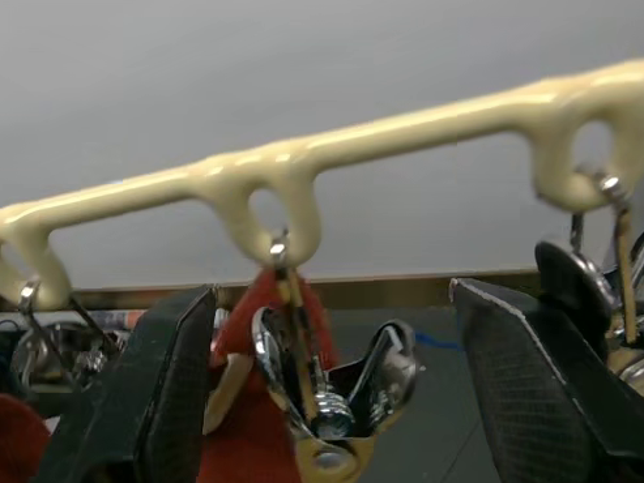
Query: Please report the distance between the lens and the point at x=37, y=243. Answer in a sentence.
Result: I'd estimate 108 mm.
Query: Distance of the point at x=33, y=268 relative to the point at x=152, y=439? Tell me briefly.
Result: Just about 69 mm.
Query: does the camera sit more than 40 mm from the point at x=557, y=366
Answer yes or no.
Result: Yes.
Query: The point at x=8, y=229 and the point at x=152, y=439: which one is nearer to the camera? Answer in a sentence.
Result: Pretty sure it's the point at x=152, y=439.
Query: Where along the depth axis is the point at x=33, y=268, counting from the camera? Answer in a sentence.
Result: I'd say 112 mm.
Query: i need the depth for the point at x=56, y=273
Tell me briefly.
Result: Roughly 114 mm.
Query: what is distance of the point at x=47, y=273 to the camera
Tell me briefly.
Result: About 112 mm from the camera.
